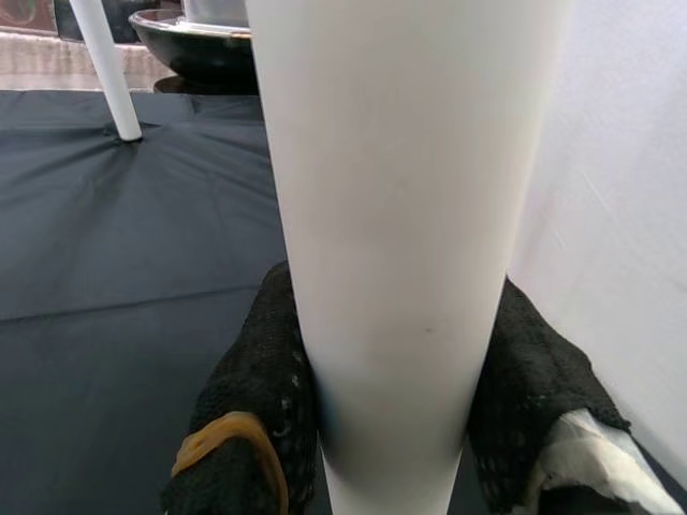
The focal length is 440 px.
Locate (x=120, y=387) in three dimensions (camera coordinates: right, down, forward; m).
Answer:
(-0.124, 0.072, 0.242)

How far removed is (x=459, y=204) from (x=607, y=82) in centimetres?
31.0

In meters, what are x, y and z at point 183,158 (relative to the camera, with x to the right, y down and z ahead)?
(-0.183, -0.112, 0.494)

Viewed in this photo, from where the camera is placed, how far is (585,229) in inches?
12.27

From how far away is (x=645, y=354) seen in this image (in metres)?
0.276

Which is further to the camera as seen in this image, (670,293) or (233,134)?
(233,134)

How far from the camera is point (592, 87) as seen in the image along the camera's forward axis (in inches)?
11.90

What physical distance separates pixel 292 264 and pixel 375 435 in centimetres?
3.0

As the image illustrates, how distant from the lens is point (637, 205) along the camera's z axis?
0.277 metres

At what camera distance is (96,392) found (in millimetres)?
237

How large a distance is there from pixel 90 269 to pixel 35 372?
0.096 metres

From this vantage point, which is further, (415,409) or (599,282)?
(599,282)

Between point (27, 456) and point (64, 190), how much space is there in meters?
0.277

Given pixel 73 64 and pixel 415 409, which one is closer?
pixel 415 409

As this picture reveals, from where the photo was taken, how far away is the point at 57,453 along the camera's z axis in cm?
20.8

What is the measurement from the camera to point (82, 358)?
254 millimetres

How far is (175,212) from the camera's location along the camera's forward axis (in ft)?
1.313

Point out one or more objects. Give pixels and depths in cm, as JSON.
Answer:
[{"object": "table leg", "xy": [403, 216], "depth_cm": 5.2}]
